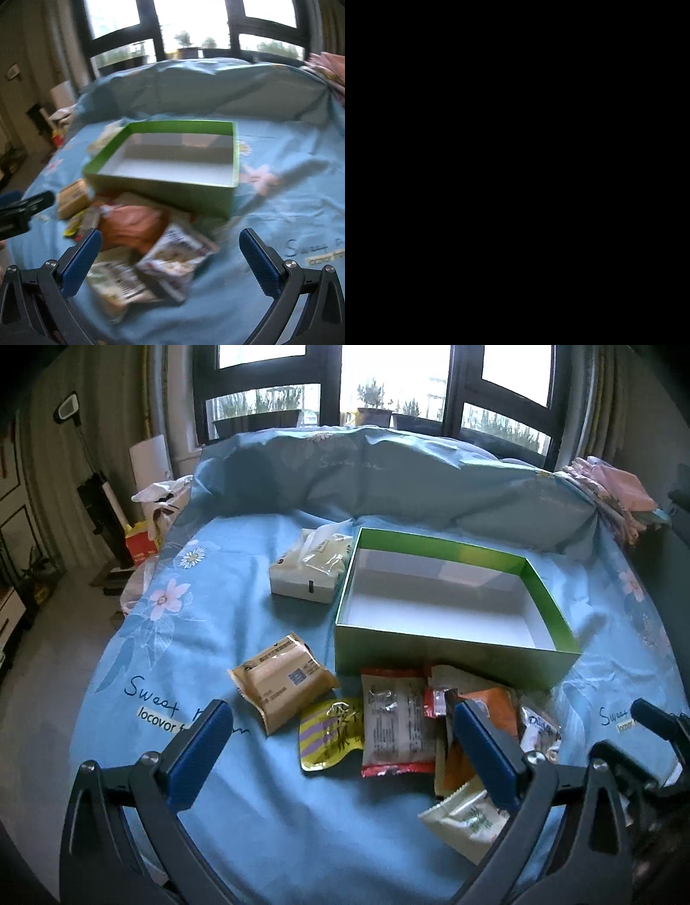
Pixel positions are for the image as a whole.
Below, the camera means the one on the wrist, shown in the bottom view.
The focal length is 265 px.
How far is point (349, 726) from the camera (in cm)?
21.5
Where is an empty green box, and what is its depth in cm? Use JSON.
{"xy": [448, 642], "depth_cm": 21.6}
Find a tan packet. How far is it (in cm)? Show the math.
Pixel: (283, 683)
Edges: (265, 649), (303, 710)
Span in pixels = sqrt((303 - 265)^2 + (710 - 649)^2) = 72 px
Physical span: about 6.8 cm
Depth = focal length * physical span / span in pixels = 265 * 6.8 / 72 = 25.0 cm
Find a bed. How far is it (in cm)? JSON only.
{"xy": [302, 811], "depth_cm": 16.9}
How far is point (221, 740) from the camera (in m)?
0.09
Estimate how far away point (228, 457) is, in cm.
54.2
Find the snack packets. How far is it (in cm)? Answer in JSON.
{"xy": [396, 724], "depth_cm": 20.0}
